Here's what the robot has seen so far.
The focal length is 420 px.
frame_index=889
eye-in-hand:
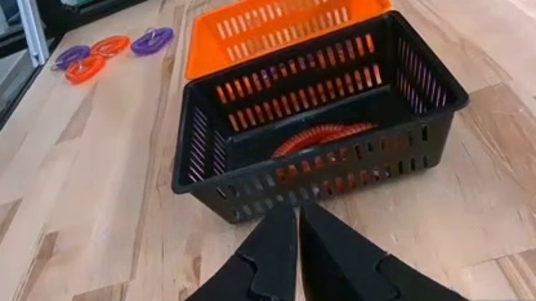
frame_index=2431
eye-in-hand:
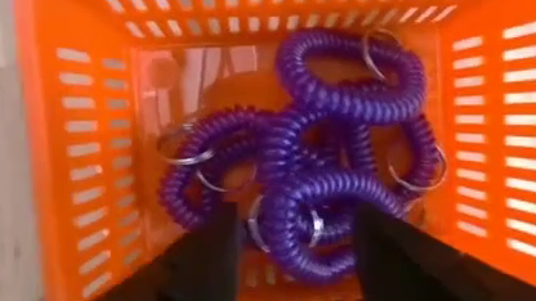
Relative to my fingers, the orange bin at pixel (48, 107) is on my left.
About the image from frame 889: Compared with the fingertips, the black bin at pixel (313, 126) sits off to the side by 0.028 m to the right.
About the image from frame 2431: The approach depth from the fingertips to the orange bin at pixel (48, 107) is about 0.012 m.
